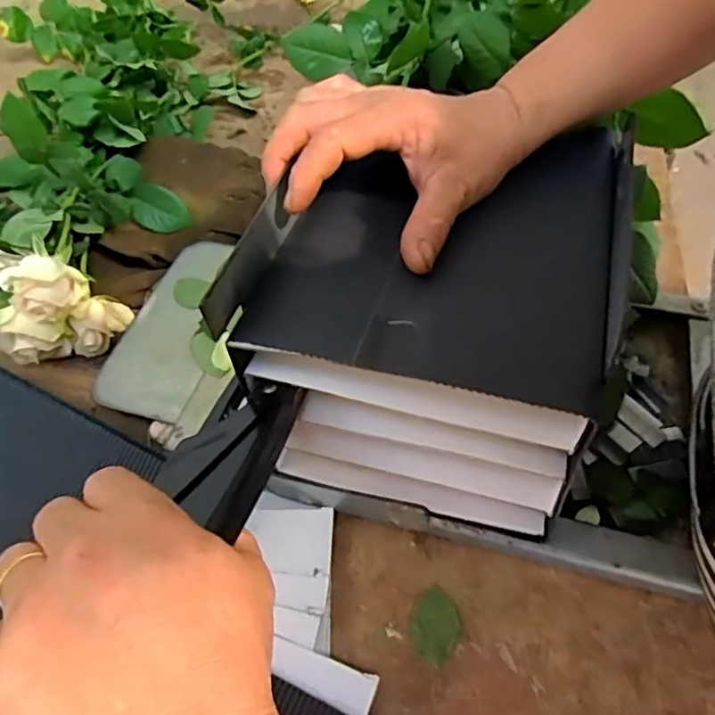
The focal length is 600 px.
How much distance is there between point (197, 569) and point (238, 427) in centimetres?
8.6

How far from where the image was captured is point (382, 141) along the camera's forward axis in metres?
0.292

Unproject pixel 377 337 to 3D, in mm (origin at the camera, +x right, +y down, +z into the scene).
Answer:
(9, -9, 265)

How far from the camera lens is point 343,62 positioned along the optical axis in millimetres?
503

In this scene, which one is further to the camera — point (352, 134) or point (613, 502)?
point (613, 502)

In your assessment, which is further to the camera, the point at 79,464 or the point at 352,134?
the point at 79,464

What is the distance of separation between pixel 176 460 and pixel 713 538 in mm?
248

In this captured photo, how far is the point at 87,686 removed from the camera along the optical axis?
174mm

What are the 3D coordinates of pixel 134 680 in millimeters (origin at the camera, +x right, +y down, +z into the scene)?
(-65, 94, 174)

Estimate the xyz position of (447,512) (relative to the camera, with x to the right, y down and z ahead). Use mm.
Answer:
(52, 88, 343)

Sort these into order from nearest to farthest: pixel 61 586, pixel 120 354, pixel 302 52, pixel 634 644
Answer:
1. pixel 61 586
2. pixel 634 644
3. pixel 120 354
4. pixel 302 52

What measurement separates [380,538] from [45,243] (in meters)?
0.358

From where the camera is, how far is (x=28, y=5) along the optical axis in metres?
0.947

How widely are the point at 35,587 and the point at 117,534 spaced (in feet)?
0.091

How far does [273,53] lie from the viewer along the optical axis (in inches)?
30.04

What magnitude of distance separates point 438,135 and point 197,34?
65.5 cm

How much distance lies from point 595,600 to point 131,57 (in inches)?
28.33

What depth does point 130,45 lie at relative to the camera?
688 millimetres

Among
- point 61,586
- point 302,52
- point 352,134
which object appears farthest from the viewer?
point 302,52

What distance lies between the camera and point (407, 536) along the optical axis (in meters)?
0.368

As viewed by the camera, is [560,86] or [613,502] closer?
[560,86]

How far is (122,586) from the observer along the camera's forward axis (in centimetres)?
18.4

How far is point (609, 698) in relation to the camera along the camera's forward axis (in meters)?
0.305
